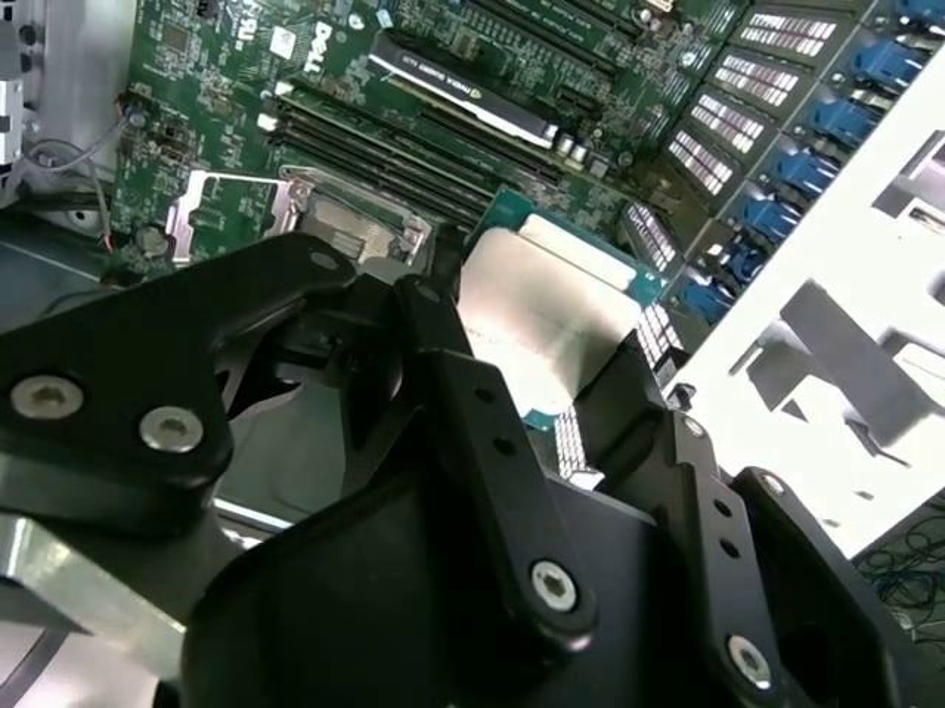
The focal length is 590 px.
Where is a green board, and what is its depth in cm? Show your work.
Pixel: (579, 62)
Opposite edges: (148, 118), (675, 118)
Span in pixels = 675 - 148 = 527 px
Real span ~ 29.5 cm
Distance from the camera = focal length * real span / span in pixels = 590 * 29.5 / 527 = 33.0 cm
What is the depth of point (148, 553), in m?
0.064
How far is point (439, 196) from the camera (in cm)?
34.5
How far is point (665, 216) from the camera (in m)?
0.285
